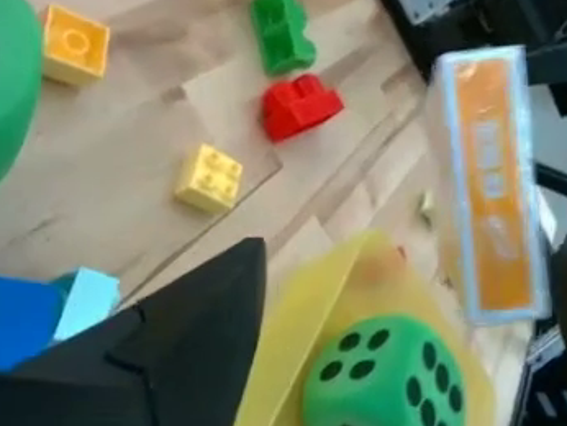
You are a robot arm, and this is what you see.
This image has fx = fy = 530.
Suppose the wrist-camera picture is spun 180 degrees. Of the small blue brick near (4,308) or the green die near (382,407), which ends up closer to the image's bottom? Answer in JSON. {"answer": "the small blue brick"}
If the green die near (382,407) and the orange-and-white card pack near (477,112) were swept rightward together in the camera's view, which of the green die near (382,407) or the orange-and-white card pack near (477,112) would be at the back, liable to be bumped from behind? Answer in JSON. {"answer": "the green die"}
Suppose the image is a map with north at the top. Is the orange-and-white card pack near (477,112) north of the small blue brick near (4,308)? Answer in JSON. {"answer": "yes"}
Which would be the incorrect pick if the instruction was 'take the one on the left in this view', the green die near (382,407) or the orange-and-white card pack near (477,112)? Answer in JSON. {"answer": "the orange-and-white card pack"}
If the camera were rotated 180 degrees about its viewing axis, would the small blue brick near (4,308) appear to the right of the gripper? Answer in JSON. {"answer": "yes"}
To tow the small blue brick near (4,308) toward the nearer side edge of the picture, do you pull it right? Answer in JSON. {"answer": "no"}
